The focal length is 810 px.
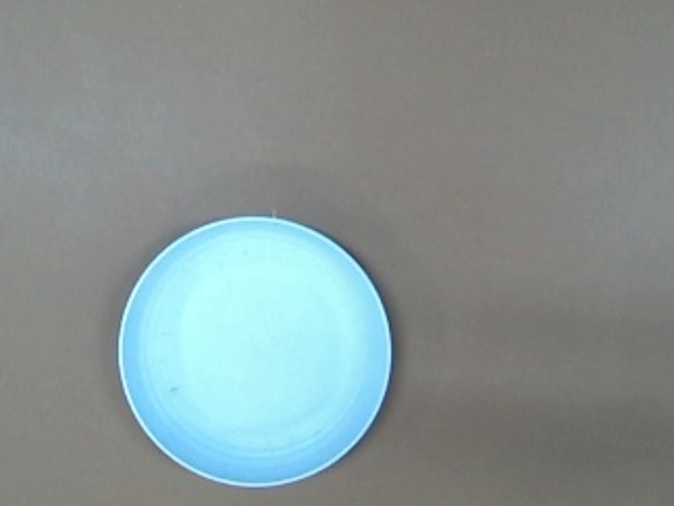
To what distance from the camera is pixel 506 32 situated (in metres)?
0.604

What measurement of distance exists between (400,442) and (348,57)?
0.294 metres

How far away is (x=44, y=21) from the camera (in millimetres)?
601

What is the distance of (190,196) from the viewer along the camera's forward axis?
23.90 inches

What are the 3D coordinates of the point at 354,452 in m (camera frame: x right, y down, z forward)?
(0.014, 0.153, 0.616)

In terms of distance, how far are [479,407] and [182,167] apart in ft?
0.950

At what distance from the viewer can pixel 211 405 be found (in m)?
0.605

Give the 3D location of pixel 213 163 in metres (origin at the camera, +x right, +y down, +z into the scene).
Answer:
(-0.092, -0.067, 0.606)

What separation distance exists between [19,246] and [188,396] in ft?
0.559

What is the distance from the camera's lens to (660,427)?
2.023 ft

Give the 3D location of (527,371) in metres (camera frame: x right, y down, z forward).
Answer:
(0.146, 0.091, 0.615)

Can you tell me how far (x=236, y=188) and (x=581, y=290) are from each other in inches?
10.73

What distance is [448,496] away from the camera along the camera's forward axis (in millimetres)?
618

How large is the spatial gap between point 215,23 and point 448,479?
0.387m

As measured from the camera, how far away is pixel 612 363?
61.5 centimetres

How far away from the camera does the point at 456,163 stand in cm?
60.8

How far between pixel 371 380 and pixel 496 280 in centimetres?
12.1

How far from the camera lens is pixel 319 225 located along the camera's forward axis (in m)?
0.609
